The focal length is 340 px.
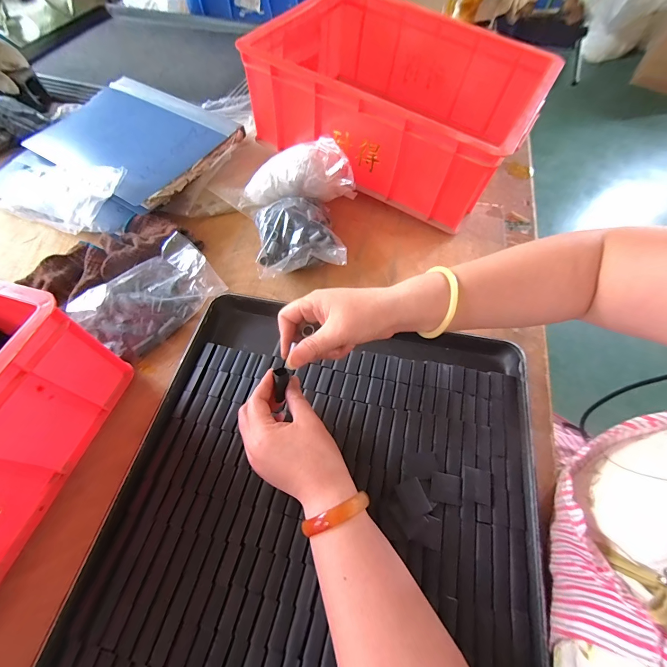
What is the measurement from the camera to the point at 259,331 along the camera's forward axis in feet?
1.43

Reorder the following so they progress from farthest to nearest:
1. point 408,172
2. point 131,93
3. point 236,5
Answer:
point 236,5 → point 131,93 → point 408,172

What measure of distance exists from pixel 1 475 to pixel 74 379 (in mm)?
93

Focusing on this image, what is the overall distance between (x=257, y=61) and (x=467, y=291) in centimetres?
43.2

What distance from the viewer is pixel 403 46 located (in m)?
0.60

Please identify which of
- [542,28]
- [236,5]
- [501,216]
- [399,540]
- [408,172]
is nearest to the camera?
[399,540]

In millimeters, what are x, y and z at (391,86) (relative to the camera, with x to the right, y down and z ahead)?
(114, -487, 666)

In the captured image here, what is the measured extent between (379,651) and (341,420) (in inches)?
7.33

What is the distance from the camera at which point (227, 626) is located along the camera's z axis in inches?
11.19

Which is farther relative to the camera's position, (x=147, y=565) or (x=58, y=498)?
(x=58, y=498)

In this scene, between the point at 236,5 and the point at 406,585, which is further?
the point at 236,5

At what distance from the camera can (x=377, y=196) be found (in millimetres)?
543

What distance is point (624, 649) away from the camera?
18.4 centimetres

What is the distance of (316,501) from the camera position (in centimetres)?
28.1

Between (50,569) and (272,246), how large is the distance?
42.1cm

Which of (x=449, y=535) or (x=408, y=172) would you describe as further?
(x=408, y=172)

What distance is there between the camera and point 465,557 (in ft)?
1.01

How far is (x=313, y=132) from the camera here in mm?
513

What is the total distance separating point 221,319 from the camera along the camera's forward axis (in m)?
0.44

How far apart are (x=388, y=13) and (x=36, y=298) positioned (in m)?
0.69

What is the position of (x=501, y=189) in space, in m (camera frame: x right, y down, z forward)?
(0.302, -0.257, 0.604)

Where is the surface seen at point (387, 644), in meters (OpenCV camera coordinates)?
(0.036, 0.210, 0.227)

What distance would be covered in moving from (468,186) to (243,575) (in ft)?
1.69
